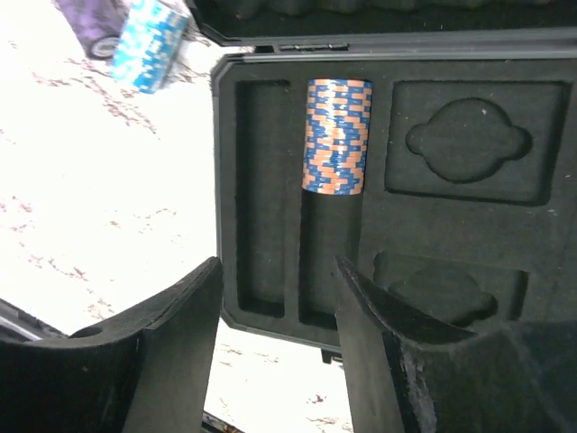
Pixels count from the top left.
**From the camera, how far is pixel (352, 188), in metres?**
0.217

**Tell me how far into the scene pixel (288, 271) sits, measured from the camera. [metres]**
0.262

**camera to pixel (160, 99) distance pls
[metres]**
0.317

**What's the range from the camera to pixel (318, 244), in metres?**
0.266

